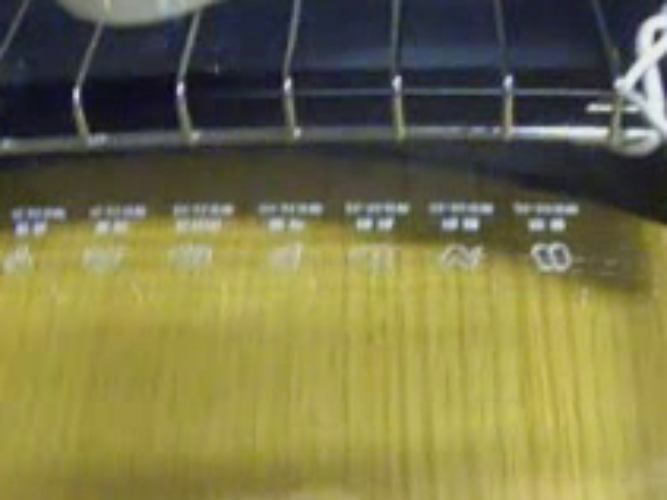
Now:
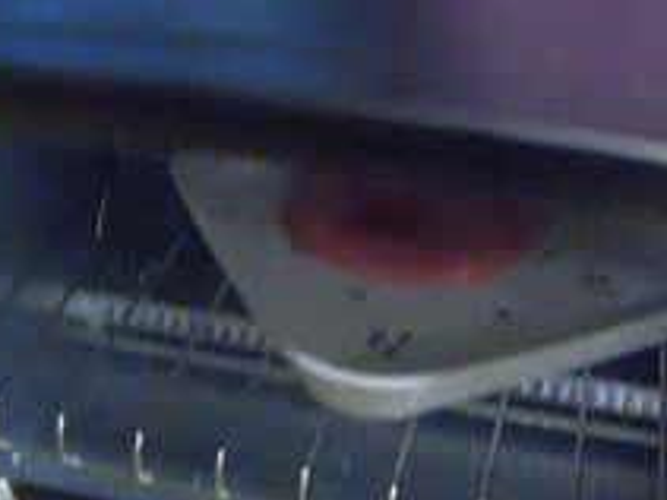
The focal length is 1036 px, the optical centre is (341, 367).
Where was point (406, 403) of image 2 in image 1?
out of view
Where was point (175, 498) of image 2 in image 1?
out of view
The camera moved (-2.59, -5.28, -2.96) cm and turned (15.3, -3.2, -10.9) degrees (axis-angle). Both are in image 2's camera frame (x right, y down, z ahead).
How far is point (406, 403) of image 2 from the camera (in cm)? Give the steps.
Same point in image 1: out of view, so can't triangulate
Estimated depth ~ 26.6 cm
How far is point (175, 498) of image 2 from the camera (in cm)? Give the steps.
Same point in image 1: out of view, so can't triangulate
Estimated depth ~ 27.3 cm
